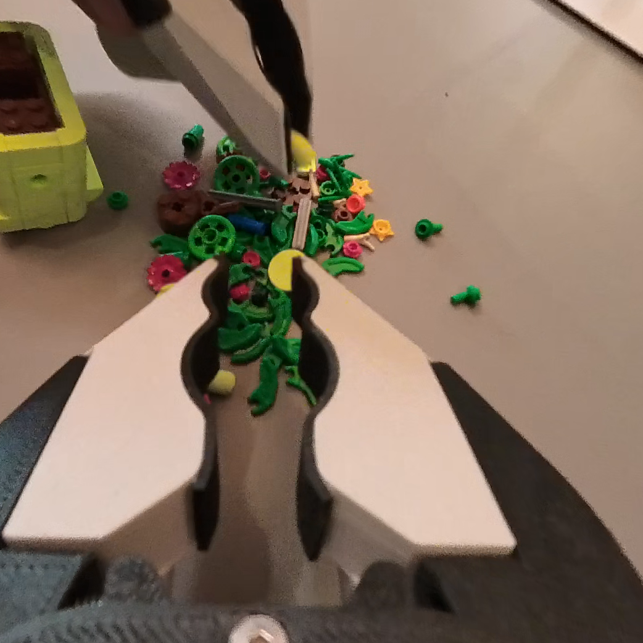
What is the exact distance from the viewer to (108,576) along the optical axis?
5.7 centimetres

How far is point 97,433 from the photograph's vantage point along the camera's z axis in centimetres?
7.5

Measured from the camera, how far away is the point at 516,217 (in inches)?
8.85

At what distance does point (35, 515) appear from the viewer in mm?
63

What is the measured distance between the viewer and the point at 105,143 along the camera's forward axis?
20.2 cm

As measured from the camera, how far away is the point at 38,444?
0.072 meters

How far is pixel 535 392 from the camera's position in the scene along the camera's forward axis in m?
0.193

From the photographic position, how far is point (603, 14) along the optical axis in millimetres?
290

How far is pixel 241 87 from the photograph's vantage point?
0.141 metres
